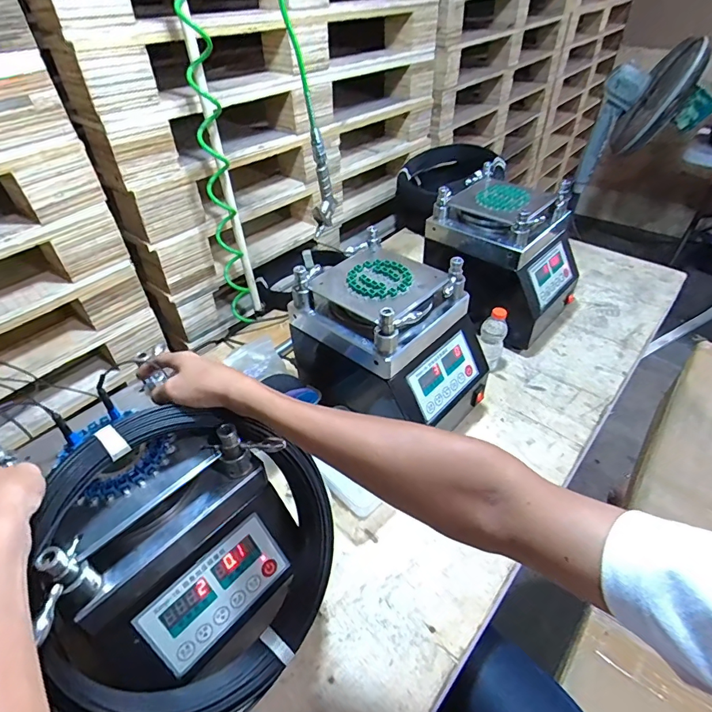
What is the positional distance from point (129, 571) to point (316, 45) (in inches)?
43.01

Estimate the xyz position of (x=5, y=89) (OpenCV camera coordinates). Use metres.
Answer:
(-0.528, -0.401, 0.660)

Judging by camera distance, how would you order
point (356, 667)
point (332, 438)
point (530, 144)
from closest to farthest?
point (332, 438), point (356, 667), point (530, 144)

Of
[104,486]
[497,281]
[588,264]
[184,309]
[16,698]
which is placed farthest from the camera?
[588,264]

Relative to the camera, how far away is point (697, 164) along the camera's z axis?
80.32 inches

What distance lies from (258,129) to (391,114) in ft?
1.64

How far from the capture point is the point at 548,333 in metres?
1.01

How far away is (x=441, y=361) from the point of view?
716 mm

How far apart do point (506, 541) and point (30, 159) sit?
879 mm

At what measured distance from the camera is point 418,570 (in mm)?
631

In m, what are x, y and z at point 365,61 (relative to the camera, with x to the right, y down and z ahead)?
(0.026, -0.798, 1.188)

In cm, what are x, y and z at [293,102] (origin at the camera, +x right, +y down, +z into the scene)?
(-14.6, -59.5, 102.8)

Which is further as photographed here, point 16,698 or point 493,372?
point 493,372

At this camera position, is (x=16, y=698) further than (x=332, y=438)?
No

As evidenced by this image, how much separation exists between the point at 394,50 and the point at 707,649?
56.59 inches

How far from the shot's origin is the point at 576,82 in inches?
87.14

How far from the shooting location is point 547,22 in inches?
70.42

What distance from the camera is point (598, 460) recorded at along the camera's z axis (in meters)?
1.67

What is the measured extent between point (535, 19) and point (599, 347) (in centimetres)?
163.0

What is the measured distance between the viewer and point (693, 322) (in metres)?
2.33

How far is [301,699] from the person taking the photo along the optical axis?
525 millimetres

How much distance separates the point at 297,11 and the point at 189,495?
100.6cm

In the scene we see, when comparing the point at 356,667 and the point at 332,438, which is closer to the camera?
the point at 332,438
